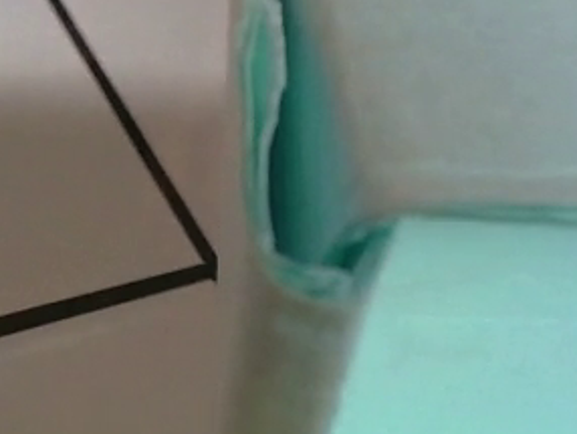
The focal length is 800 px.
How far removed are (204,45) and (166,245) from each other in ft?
0.23

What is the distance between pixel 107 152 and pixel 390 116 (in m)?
0.13

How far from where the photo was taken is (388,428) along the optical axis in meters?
0.12

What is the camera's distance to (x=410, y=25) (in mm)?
57

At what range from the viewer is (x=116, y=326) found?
5.63 inches

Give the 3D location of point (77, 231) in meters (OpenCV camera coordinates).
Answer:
(-0.041, 0.003, 0.153)

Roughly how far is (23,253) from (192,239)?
0.115 feet

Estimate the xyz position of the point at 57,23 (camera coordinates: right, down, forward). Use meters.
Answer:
(-0.057, -0.048, 0.191)

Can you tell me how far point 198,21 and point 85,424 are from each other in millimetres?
123

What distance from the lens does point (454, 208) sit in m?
0.05

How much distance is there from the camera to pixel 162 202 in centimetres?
16.7

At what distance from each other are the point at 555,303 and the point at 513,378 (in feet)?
0.05

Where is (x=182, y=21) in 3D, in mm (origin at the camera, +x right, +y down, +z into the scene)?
(-28, -52, 212)

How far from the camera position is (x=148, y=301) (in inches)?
5.89

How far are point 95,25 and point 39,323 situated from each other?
9.0 centimetres

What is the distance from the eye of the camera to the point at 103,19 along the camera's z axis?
0.20 m

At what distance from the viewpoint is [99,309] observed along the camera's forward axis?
14.4cm

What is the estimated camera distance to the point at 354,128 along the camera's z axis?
51 mm
